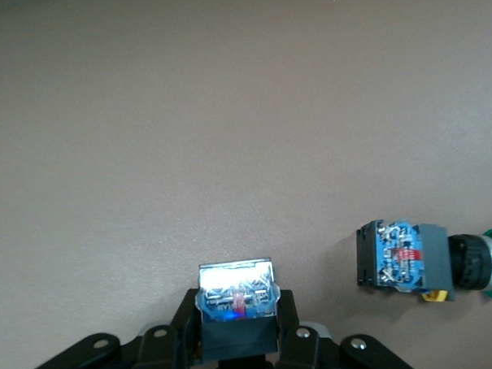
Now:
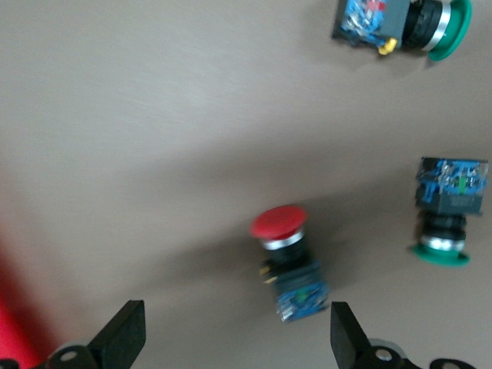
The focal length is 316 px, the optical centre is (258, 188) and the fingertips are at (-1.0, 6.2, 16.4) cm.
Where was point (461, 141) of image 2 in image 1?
out of view
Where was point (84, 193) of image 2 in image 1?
out of view
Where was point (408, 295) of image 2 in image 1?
out of view
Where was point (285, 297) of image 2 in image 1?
out of view
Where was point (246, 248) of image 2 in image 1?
out of view
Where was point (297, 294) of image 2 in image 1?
out of view
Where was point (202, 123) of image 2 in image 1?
out of view
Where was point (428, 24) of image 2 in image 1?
[480, 267]
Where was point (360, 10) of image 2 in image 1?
[393, 262]
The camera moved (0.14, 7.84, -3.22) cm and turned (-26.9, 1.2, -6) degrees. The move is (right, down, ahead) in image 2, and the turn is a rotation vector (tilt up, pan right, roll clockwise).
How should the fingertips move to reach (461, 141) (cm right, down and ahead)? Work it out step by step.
In image 1: out of view, so can't triangulate
Estimated depth ≈ 24.2 cm
Right of the camera ≈ 15.7 cm
Down from the camera ≈ -3.7 cm
Offset = (right, down, depth) - fingertips = (15.7, -3.7, 24.2) - (-1.0, 6.2, 16.4) = (16.7, -9.9, 7.8) cm
If I closed now, would that point be between the fingertips? no
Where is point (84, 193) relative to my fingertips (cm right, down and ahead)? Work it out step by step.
In image 1: out of view, so can't triangulate
Estimated depth ≈ 22.4 cm
Right of the camera = (x - centre x) · depth / focal length = (84 - 258) · 22.4 / 316 = -12.3 cm
Down from the camera = (y - centre y) · depth / focal length = (193 - 188) · 22.4 / 316 = 0.4 cm
Offset = (right, down, depth) - fingertips = (-12.3, 0.4, 22.4) - (-1.0, 6.2, 16.4) = (-11.3, -5.8, 6.0) cm
If I closed now, would that point be between the fingertips? no
